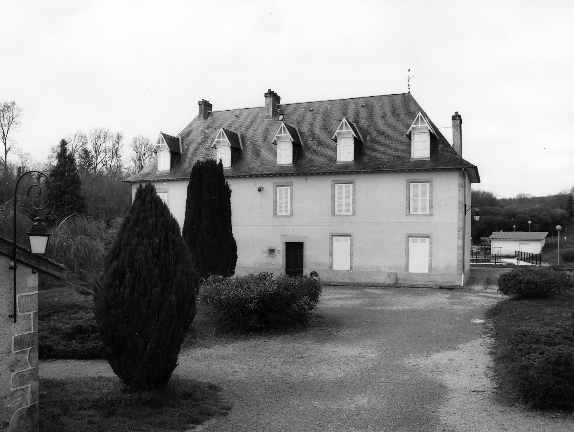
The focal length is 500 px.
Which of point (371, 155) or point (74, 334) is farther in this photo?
point (371, 155)

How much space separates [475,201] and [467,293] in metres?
50.4

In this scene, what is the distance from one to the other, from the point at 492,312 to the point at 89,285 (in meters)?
10.2

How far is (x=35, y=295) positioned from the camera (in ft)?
17.3

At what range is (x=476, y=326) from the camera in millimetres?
11922

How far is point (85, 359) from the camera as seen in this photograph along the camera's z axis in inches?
370

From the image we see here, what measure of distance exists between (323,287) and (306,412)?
47.4ft

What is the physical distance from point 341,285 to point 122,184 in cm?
2389

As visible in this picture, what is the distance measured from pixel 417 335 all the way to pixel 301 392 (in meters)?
4.56

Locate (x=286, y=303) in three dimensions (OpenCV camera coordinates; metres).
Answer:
(-0.01, 1.98, 11.25)

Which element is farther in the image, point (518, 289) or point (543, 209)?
point (543, 209)

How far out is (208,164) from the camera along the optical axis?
1892cm

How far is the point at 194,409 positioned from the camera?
6301 millimetres

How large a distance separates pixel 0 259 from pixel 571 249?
118 feet

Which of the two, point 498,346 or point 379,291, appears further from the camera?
point 379,291

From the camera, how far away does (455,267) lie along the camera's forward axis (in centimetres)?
2058

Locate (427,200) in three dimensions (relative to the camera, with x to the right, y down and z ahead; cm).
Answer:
(598, -68, 2120)

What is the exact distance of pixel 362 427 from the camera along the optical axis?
5.89 meters

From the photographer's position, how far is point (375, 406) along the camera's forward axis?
21.6ft

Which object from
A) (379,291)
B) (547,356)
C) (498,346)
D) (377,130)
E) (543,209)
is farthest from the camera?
(543,209)

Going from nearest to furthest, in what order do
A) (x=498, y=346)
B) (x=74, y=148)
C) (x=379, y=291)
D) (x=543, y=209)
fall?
(x=498, y=346), (x=379, y=291), (x=74, y=148), (x=543, y=209)

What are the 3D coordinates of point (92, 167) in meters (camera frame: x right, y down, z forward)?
(-16.74, -4.21, 43.00)

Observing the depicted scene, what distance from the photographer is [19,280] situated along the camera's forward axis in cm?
510
